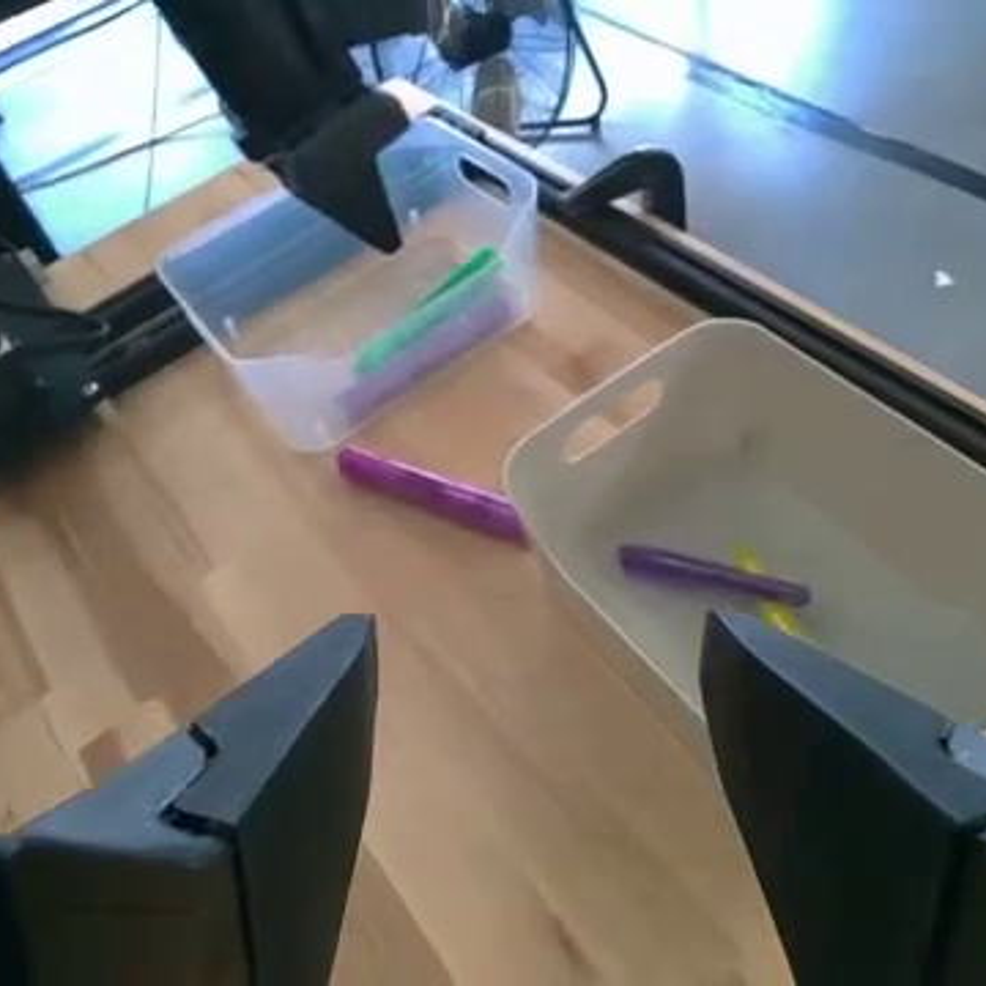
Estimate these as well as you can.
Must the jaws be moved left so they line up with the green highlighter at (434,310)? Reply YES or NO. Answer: YES.
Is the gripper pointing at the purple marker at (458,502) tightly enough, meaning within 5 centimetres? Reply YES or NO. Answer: NO.
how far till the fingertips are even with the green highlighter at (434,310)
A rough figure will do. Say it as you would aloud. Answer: Forty centimetres.
